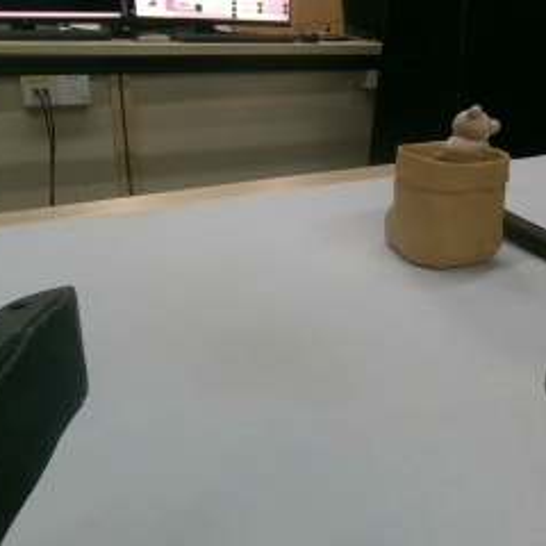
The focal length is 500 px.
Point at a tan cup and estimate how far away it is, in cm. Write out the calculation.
Pixel: (444, 214)
Opposite edges: (394, 200), (500, 211)
Apparent span = sqrt((500 - 394)**2 + (211 - 200)**2) = 107 px
Real span ~ 7.3 cm
Depth = focal length * real span / apparent span = 500 * 7.3 / 107 = 34.1 cm
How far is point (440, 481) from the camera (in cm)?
19.2
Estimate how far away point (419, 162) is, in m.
0.326
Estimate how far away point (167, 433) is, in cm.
21.0
